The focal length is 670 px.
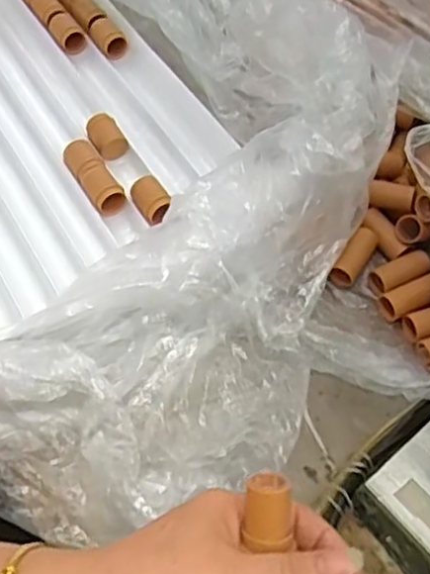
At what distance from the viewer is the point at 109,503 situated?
0.38 meters

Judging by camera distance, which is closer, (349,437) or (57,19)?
(349,437)

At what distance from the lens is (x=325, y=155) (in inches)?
16.10

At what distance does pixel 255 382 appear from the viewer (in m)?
0.44

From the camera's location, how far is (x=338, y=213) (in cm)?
44.9

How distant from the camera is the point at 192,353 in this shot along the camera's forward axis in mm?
446

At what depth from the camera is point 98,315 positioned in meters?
0.44

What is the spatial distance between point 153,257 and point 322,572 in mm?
210

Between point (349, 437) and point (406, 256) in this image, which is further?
point (406, 256)

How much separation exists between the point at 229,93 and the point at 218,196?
0.15 m

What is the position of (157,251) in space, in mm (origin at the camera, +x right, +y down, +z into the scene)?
(-37, -23, 429)

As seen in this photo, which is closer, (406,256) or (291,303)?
(291,303)

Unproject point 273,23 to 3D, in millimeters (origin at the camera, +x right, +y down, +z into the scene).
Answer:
(45, -203, 504)

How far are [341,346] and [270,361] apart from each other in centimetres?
6.9

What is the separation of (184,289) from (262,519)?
0.528 ft

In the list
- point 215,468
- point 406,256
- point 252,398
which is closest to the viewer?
point 215,468

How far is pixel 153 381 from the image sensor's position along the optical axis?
441mm

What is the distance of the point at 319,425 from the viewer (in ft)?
1.50

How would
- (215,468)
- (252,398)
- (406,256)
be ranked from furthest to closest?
(406,256) → (252,398) → (215,468)

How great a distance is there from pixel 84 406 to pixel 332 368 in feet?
0.58

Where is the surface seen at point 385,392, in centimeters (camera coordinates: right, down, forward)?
(11.8, 7.3, 47.2)

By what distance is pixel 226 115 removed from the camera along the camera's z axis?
1.881 feet

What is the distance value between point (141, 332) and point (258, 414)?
0.304 ft
